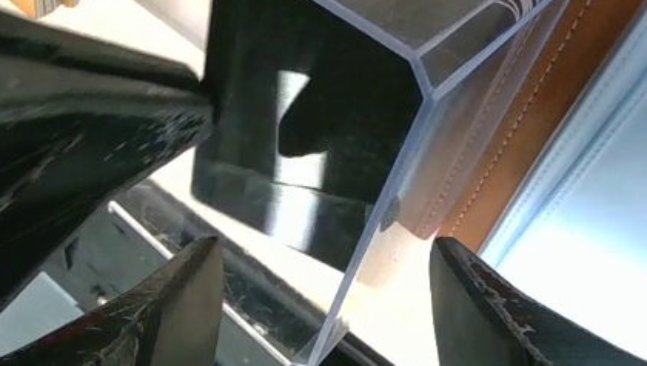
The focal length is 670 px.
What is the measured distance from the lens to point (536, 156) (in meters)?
0.155

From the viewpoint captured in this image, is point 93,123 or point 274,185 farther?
point 274,185

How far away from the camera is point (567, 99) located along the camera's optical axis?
0.469ft

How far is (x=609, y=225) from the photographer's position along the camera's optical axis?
153 millimetres

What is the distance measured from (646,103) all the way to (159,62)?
0.098 m

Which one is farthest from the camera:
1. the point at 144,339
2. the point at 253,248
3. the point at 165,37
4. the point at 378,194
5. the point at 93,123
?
the point at 253,248

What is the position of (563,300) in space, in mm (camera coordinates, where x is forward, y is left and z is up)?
(175, -63, -31)

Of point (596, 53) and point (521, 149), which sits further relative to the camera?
point (521, 149)

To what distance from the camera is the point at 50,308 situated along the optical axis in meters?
0.464

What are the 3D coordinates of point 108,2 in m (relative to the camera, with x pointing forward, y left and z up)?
(0.241, 0.078, 0.066)

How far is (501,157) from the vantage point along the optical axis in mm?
161

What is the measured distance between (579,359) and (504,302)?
0.023 m

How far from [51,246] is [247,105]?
48 millimetres

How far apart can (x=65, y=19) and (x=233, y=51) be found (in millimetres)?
161

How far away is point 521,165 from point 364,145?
48 millimetres

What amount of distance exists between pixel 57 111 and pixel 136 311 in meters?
0.035

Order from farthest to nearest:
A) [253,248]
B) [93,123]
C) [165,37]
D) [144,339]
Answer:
[253,248] > [165,37] > [93,123] > [144,339]

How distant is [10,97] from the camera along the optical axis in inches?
3.82

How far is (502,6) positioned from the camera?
11.2 cm

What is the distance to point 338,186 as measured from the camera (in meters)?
0.142

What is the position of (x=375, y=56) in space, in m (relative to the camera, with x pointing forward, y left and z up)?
(0.116, -0.009, 0.022)

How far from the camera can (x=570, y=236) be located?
0.528 feet

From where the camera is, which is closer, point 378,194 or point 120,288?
point 378,194
